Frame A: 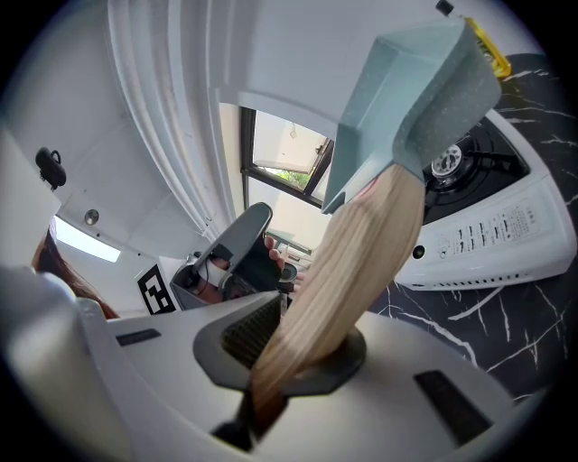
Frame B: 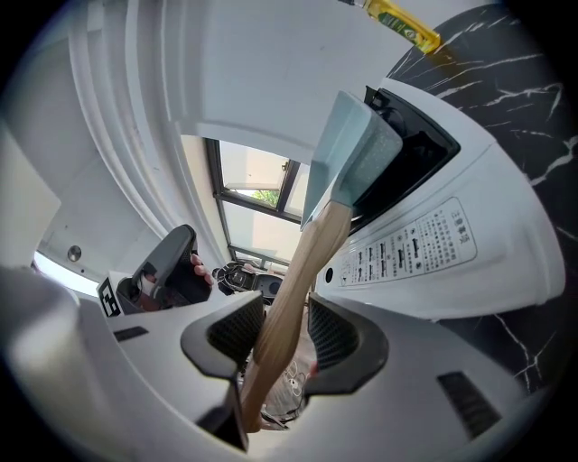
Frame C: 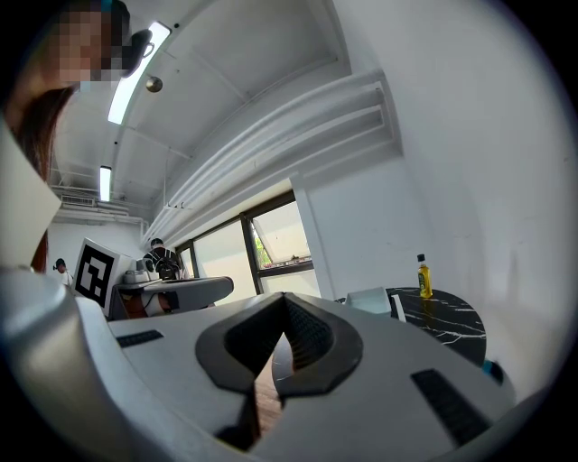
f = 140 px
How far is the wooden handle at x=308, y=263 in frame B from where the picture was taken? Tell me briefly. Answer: Its depth is about 0.09 metres.
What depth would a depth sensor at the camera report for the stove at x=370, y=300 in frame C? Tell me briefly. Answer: About 0.46 metres from the camera.
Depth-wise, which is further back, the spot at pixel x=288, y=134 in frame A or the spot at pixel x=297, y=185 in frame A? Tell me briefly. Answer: My answer is the spot at pixel x=297, y=185 in frame A.
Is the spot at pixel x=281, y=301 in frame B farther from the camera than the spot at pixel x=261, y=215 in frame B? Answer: No.
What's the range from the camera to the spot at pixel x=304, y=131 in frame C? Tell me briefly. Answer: 1.00 metres from the camera.
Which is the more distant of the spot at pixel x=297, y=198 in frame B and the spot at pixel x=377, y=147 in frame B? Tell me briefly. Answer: My answer is the spot at pixel x=297, y=198 in frame B.
